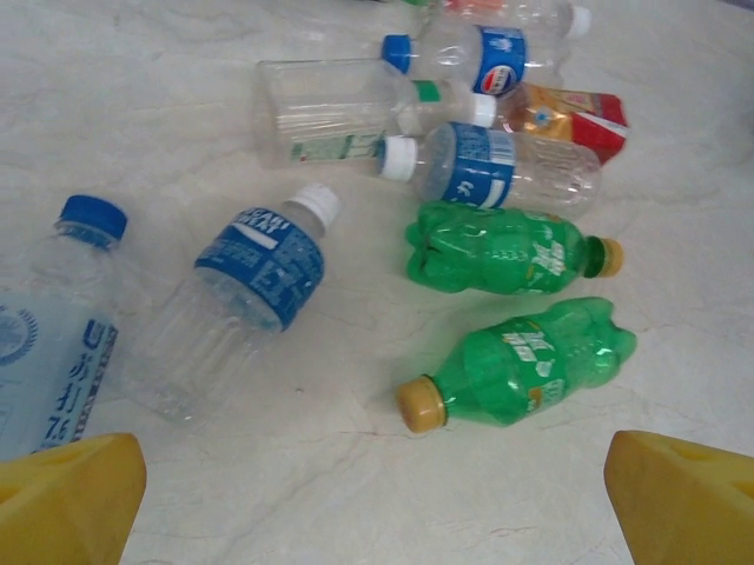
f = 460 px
To centre the blue label at [260, 250], which direction would be productive to pan, right or left?
[A] left [B] right
-> [A] left
If every pixel's x is replaced by the image width minus x, which side of the blue-labelled bottle at [59, 332] does the green bottle at [511, 370] land on, left or right?
[A] left [B] right
-> [A] left
For the quickest grab of the blue-labelled bottle at [59, 332], should the gripper parked at the right or left edge of the picture be used?
[A] right [B] left
-> [B] left
With scissors working down from the picture's top, which of the white cap at [398, 159] or the blue label at [260, 250] do they reach first?
[A] the white cap [B] the blue label
-> [A] the white cap
Moving the blue label at [260, 250] only sideways to close the gap with the white cap at [398, 159], does it go left or right?
[A] left [B] right
-> [B] right
Would someone be mistaken to describe the white cap at [398, 159] as smaller than the green bottle at [511, 370]?
[A] yes [B] no
-> [B] no
